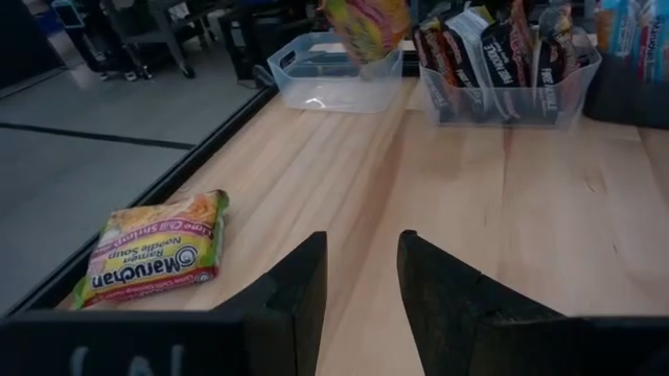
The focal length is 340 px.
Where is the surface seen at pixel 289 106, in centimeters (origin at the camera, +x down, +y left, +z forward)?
(-14.3, 8.0, 57.1)

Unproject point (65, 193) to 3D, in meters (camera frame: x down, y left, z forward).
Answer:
(0.017, 1.658, 2.047)

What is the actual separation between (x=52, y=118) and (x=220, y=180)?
3.59 metres

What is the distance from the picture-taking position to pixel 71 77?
388.9 centimetres

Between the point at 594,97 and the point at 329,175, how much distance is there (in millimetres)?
333

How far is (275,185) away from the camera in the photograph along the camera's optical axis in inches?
16.33

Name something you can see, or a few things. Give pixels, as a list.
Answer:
- clear plastic tray (332, 71)

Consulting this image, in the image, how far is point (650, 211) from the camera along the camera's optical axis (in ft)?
0.99

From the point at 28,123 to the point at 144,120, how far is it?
49.25 inches

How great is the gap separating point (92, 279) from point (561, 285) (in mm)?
394

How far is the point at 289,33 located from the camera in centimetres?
246.0

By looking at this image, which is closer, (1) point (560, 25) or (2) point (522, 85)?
(1) point (560, 25)

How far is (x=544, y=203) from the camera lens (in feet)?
1.08

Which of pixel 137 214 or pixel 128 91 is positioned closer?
pixel 137 214

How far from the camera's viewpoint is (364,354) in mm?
245

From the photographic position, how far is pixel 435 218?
0.34 metres

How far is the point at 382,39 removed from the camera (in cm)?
46.2

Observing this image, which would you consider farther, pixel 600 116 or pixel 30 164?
pixel 30 164
